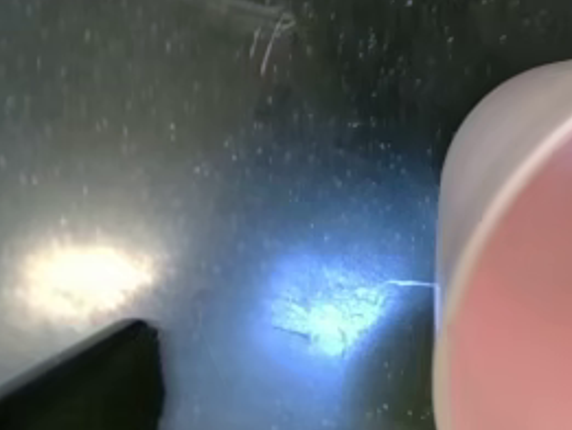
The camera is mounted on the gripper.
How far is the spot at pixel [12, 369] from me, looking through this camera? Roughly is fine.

0.18 metres.

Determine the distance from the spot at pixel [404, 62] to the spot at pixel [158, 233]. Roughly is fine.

0.07 metres.

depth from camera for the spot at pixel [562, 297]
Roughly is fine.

0.16 metres.

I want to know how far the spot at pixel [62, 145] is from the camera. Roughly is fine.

0.16 metres.

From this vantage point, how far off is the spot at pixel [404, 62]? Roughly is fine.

0.16 metres.

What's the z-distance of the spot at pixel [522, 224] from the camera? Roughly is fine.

0.16 metres.

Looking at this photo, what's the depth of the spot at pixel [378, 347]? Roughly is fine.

0.17 metres.

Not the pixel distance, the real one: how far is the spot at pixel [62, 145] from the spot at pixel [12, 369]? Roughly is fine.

0.05 metres.

